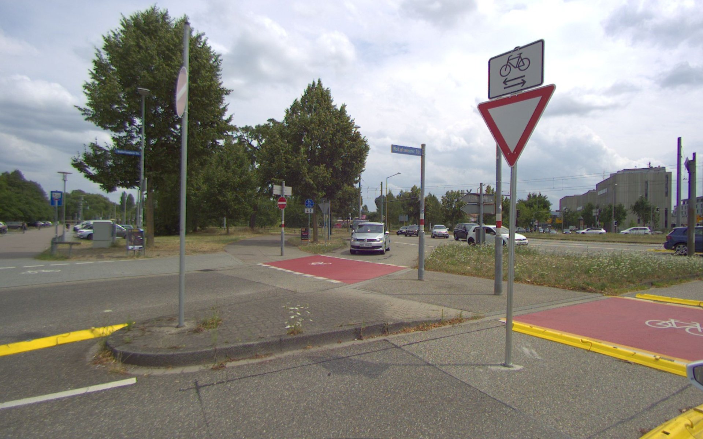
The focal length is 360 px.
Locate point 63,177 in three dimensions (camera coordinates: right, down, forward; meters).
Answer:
(-19.40, -2.86, 24.02)

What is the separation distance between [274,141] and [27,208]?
79071mm

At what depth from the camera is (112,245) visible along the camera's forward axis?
63.6 ft

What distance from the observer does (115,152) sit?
697 inches

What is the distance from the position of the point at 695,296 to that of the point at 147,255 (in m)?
17.1

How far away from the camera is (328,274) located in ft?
33.2

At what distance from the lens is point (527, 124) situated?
12.0 feet

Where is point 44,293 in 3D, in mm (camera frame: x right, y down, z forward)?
(-6167, 1357, 7175)

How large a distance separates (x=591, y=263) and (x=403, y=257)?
6.71m

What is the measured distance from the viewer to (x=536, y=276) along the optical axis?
30.6ft

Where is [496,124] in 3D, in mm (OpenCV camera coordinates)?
(1555, -1021, 3932)

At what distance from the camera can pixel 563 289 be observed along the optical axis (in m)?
7.98

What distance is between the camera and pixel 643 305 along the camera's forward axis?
6.47 meters

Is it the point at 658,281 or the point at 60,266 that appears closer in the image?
the point at 658,281

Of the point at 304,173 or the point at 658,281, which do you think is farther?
the point at 304,173

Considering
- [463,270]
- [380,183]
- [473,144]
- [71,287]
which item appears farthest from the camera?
[380,183]

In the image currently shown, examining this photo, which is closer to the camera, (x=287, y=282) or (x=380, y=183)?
(x=287, y=282)

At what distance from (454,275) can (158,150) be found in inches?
636

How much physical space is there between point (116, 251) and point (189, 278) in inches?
386

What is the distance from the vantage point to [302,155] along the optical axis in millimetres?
23665

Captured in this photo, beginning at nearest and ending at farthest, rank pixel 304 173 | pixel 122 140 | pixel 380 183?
pixel 122 140, pixel 304 173, pixel 380 183

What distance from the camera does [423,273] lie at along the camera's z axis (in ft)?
34.7

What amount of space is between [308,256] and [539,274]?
9.18m
